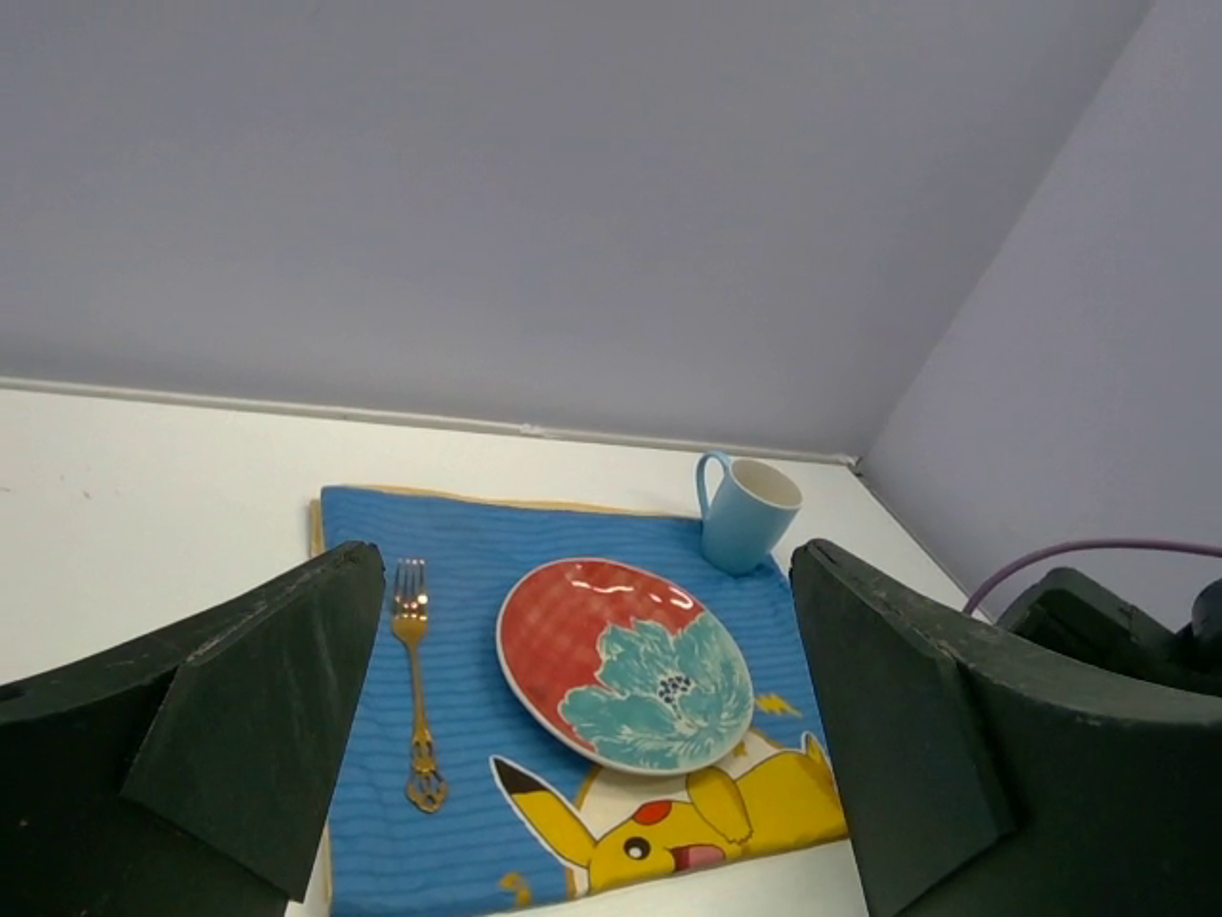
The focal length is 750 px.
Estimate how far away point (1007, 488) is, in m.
0.945
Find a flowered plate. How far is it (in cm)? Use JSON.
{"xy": [613, 654], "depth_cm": 60.9}
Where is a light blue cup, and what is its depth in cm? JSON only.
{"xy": [757, 501], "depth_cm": 72.1}
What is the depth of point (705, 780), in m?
0.547
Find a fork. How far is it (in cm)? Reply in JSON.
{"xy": [426, 788], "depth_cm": 46.7}
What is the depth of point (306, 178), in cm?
64.2
